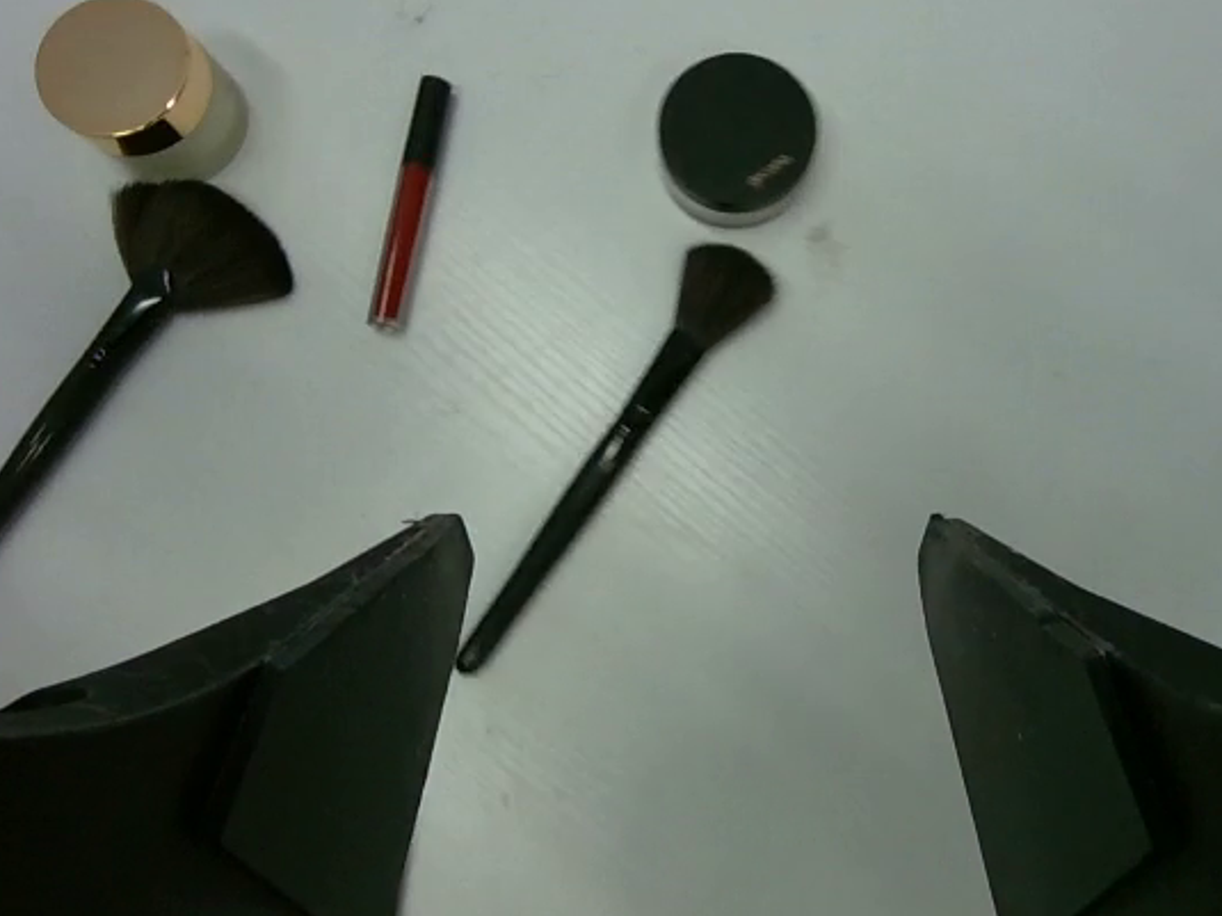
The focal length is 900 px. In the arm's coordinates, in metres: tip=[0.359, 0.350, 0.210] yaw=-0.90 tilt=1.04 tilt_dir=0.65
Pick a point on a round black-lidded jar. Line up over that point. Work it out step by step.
Round black-lidded jar: pixel (738, 122)
Where the gripper would land: (681, 557)
Offset right in the image ≈ 0.022 m
Offset up in the image ≈ 0.163 m
Image right, in the arm's axes = (cos(yaw), sin(yaw)) = (cos(-0.90), sin(-0.90)) = (0.622, -0.783)
Image up, in the arm's axes = (-sin(yaw), cos(yaw)) = (0.783, 0.622)
Move = offset right × image right + offset up × image up = 0.022 × (0.622, -0.783) + 0.163 × (0.783, 0.622) = (0.141, 0.084) m
New position = tip + move = (0.359, 0.350) + (0.141, 0.084) = (0.500, 0.434) m
Distance to move = √(0.141² + 0.084²) = 0.164 m
Lined up before moving (within 0.02 m)? 0.164 ≥ 0.02, so no
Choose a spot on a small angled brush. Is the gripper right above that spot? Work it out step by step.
Small angled brush: pixel (725, 282)
Where the gripper would land: (681, 557)
Offset right in the image ≈ 0.017 m
Offset up in the image ≈ 0.104 m
Image right, in the arm's axes = (cos(yaw), sin(yaw)) = (cos(-0.90), sin(-0.90)) = (0.622, -0.783)
Image up, in the arm's axes = (-sin(yaw), cos(yaw)) = (0.783, 0.622)
Move = offset right × image right + offset up × image up = 0.017 × (0.622, -0.783) + 0.104 × (0.783, 0.622) = (0.092, 0.051) m
New position = tip + move = (0.359, 0.350) + (0.092, 0.051) = (0.451, 0.401) m
Distance to move = √(0.092² + 0.051²) = 0.105 m
Lined up (within 0.02 m)? 0.105 ≥ 0.02, so no
